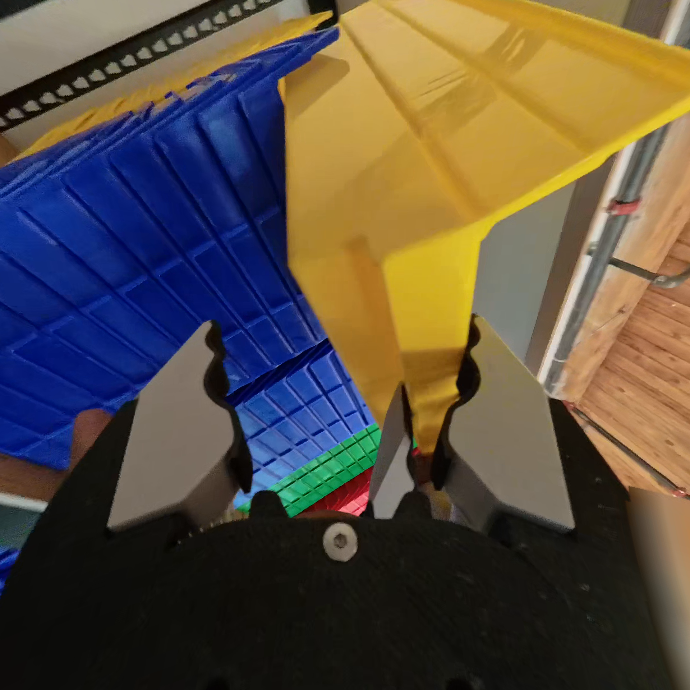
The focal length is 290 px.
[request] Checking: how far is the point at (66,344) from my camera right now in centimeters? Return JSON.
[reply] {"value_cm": 20.5}
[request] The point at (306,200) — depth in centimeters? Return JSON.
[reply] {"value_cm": 10.7}
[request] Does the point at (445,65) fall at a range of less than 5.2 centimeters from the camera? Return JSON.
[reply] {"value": false}
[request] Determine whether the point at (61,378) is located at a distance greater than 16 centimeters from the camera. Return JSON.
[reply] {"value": true}
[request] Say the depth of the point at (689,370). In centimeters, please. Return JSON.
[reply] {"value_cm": 191.7}
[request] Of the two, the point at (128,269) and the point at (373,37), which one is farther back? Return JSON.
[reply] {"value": "point at (128,269)"}
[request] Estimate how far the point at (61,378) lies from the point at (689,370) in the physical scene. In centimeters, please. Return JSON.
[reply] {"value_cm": 301.9}
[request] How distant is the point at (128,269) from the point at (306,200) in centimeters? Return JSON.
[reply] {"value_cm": 15.7}
